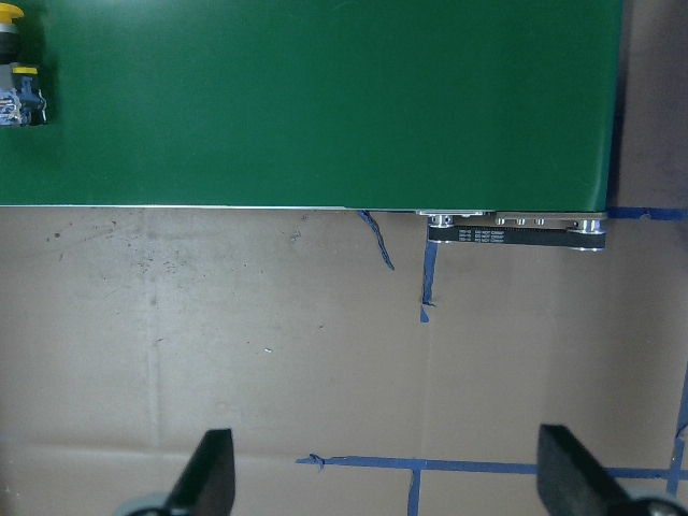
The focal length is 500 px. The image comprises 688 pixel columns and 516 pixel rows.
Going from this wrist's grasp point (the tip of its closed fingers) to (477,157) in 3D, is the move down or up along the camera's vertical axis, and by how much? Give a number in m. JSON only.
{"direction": "up", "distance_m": 0.128}

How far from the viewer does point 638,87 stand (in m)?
0.405

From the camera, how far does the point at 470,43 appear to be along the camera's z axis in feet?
1.107

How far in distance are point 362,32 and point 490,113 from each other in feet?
0.339

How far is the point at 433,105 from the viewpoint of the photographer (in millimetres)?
346

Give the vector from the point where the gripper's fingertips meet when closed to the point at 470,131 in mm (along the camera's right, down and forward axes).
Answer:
(75, -146, 188)

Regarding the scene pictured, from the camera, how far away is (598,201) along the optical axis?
351 mm

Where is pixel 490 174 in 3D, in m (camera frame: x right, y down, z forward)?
(0.102, -0.059, 0.352)

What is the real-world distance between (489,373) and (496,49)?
27.2 cm

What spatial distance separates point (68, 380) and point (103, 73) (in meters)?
0.285

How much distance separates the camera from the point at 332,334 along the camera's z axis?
17.77 inches

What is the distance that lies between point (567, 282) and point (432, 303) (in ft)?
0.386

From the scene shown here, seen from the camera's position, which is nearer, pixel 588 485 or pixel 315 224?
pixel 588 485

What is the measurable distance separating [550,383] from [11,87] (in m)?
0.487

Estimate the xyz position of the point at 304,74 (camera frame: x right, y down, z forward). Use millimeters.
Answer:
(-29, -127, 346)

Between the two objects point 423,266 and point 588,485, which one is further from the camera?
point 423,266

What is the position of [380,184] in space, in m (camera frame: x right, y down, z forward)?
(0.024, -0.053, 0.356)

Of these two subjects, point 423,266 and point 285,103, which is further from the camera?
point 423,266

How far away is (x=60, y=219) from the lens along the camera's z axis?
442mm

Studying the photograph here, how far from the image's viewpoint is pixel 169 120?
35.6cm

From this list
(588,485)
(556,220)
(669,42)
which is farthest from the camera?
(669,42)

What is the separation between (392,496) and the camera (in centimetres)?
47.7

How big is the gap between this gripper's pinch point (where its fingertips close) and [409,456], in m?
0.338

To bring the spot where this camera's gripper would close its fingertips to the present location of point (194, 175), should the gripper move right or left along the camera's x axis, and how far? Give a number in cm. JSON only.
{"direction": "left", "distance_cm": 12.1}

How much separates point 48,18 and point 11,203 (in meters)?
0.135

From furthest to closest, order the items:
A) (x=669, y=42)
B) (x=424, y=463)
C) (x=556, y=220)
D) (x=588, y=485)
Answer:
(x=424, y=463), (x=669, y=42), (x=556, y=220), (x=588, y=485)

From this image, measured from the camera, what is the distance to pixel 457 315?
1.458 feet
